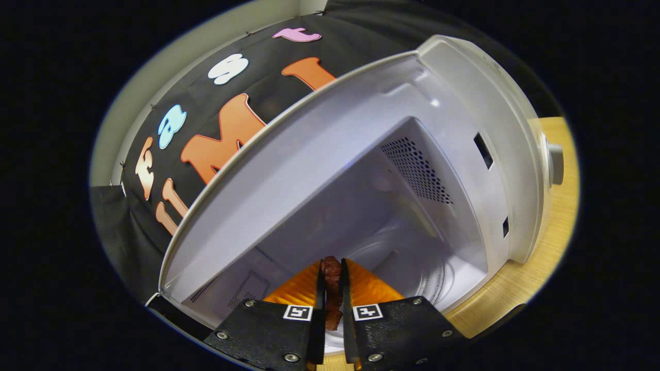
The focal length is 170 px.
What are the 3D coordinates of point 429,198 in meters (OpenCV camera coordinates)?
(0.080, 0.008, 0.118)

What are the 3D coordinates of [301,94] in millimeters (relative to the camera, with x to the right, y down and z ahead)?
(-99, -353, 440)

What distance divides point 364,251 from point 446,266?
0.548ft

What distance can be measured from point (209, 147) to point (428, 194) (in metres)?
0.604

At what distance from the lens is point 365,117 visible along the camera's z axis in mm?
53

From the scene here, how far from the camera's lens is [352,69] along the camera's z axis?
0.442m

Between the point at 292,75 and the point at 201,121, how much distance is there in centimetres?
37.8

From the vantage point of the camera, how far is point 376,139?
5.4cm

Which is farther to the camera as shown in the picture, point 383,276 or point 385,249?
point 385,249

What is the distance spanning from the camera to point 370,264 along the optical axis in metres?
0.246

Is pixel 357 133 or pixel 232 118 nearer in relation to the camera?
pixel 357 133

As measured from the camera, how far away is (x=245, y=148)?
0.050 metres

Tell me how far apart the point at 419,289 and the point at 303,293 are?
149mm

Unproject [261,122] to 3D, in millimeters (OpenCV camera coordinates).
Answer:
(-220, -239, 436)

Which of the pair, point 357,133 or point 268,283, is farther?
point 268,283

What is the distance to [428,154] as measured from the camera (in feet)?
0.243

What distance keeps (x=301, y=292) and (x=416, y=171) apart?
11.7cm

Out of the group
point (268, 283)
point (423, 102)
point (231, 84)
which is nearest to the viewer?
point (423, 102)

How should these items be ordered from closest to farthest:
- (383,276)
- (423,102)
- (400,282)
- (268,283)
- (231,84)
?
1. (423,102)
2. (400,282)
3. (383,276)
4. (268,283)
5. (231,84)

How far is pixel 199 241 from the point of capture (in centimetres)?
5.2

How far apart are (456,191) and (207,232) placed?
0.127 metres

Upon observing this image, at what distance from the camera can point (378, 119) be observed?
0.174 ft

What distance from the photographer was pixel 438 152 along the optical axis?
6.4 cm
